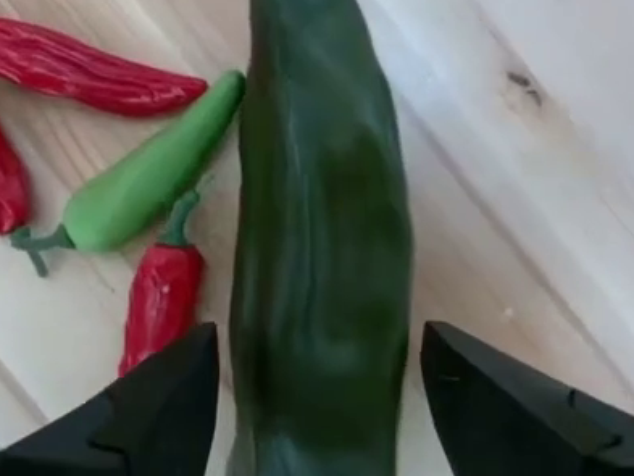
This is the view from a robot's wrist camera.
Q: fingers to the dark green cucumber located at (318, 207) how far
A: About 1.2 inches straight-line.
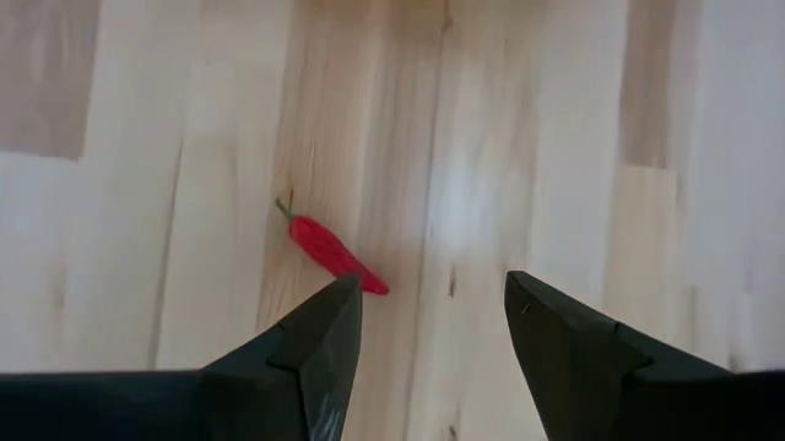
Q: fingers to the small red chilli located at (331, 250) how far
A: About 3.7 inches straight-line.
